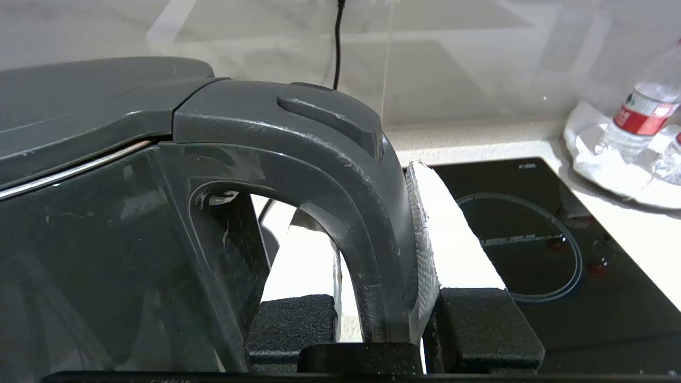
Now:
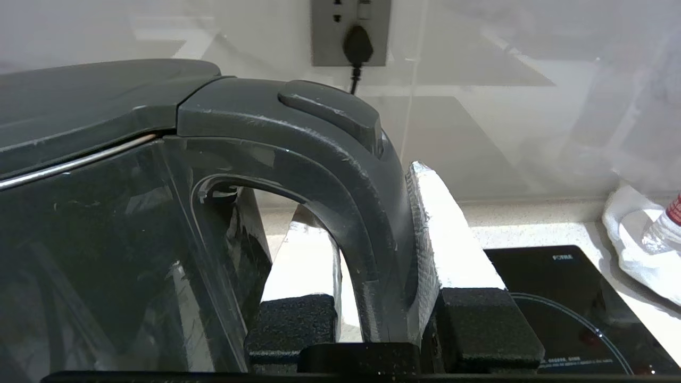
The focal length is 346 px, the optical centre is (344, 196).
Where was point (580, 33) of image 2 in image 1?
out of view
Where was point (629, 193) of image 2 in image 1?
[586, 110]
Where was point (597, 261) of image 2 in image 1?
[557, 169]
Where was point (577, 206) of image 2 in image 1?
[542, 125]
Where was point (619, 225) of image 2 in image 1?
[576, 137]
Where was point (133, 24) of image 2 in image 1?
out of view
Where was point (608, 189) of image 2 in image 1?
[568, 108]
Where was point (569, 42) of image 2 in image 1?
out of view
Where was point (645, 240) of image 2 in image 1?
[597, 148]
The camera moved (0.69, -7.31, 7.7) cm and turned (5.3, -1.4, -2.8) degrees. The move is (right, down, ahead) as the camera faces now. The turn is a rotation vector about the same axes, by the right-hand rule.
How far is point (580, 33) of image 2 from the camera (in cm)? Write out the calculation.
Match in image 1: out of view, so can't triangulate
Depth by eye ~ 42.0 cm
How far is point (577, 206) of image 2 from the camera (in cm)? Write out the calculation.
Match in image 1: (542, 125)
Lens distortion: small
Corrected for the turn = (542, 125) rotated by (-5.3, 1.4, 2.8) degrees = (553, 167)
Disparity in y = 167 - 206 = -39 px
Pixels from centre = 167 - 196 = -29 px
Depth = (focal length * move down - pixels from centre * move ahead) / disparity = (346 * (-7.31) - (-29) * 7.7) / (-39) = (-2529.26 - (-223.3)) / (-39) = -2305.96 / (-39) = 59.1 cm
